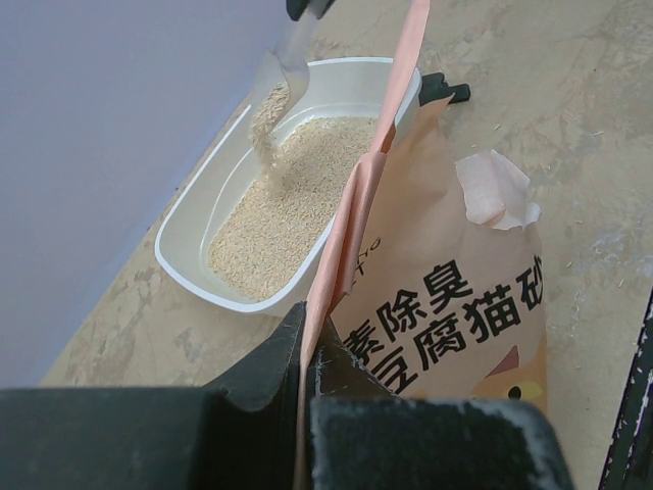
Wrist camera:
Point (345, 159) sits 54.1 centimetres from the camera.
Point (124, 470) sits 3.0 centimetres from the camera.
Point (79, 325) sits 67.2 centimetres from the camera.
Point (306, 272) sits 37.5 centimetres from the camera.
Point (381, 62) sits 49.4 centimetres from the camera.
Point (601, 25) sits 46.7 centimetres from the camera.
